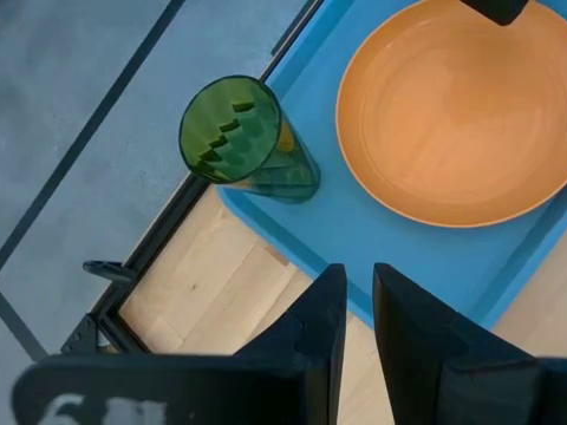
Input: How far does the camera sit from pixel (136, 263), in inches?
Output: 19.5 inches.
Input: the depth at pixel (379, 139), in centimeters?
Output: 40.7 centimeters.
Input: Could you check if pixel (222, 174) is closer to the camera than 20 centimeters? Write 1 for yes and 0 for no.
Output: 0
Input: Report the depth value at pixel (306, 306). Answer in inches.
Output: 3.0 inches.
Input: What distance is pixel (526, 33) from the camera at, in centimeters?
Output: 36.1 centimeters.
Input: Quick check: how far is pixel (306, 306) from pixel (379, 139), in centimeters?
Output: 35.9 centimeters.
